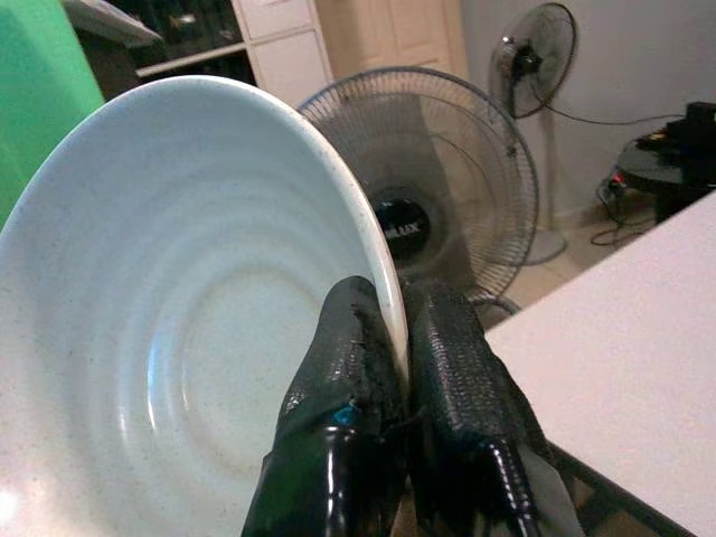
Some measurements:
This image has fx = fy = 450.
Range to the point at [198, 434]?
about 14.8 cm

Tell me the distance from the viewpoint to the point at [412, 112].
about 65.3 cm

I'm trying to figure out if the point at [443, 271] or the point at [150, 505] is closer to the camera. Which?
the point at [150, 505]

Please report the distance between the lens and the point at [123, 493].
about 14.5 cm

What distance separates the point at [448, 352] from the camera?
about 6.5 cm

the camera and the point at [331, 93] less than 40 cm apart? Write 1 for yes and 0 for no.
0

How far is it from the point at [198, 434] over to the point at [150, 505]?
about 2.5 cm

